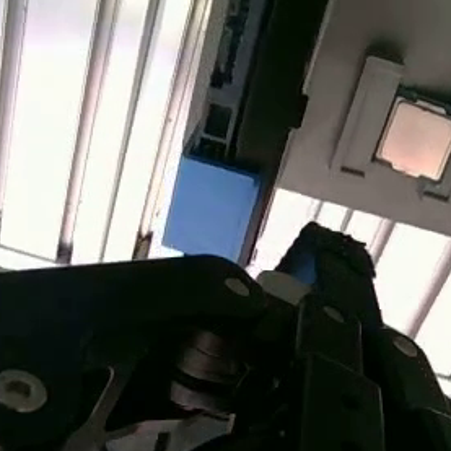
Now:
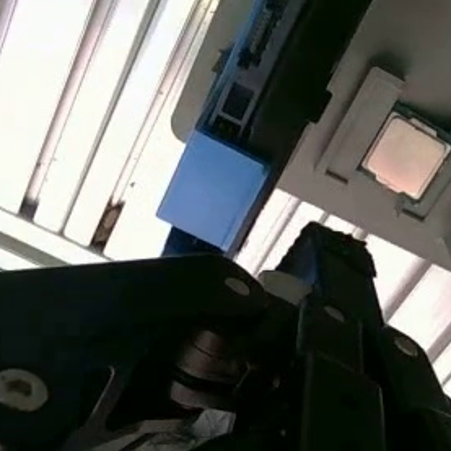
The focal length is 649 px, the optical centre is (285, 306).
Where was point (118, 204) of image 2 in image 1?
[147, 235]
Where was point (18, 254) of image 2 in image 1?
hidden
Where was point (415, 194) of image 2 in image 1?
[435, 175]
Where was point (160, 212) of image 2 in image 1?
[164, 240]
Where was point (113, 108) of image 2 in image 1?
[126, 143]
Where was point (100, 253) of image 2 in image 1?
hidden
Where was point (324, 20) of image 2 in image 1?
[286, 26]
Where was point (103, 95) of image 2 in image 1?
[115, 133]
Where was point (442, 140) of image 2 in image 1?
out of view
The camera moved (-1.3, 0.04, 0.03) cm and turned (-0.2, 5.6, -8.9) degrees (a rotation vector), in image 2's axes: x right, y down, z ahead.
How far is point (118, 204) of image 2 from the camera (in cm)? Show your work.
Same point in image 1: (147, 235)
Lens distortion: small
Without the rotation = (147, 235) rotated by (0.2, -5.6, 8.9) degrees = (93, 205)
Disparity in x = 93 - 118 = -25 px
Pixels from centre = 93 - 285 = -192 px
Depth = (focal length * move right - pixels from centre * move ahead) / disparity = (649 * (-1.3) - (-192) * 0.03) / (-25) = (-843.7 - (-5.76)) / (-25) = -837.94 / (-25) = 33.5 cm
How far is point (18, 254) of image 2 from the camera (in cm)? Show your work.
Same point in image 1: hidden, so can't triangulate
Estimated depth: about 35.5 cm
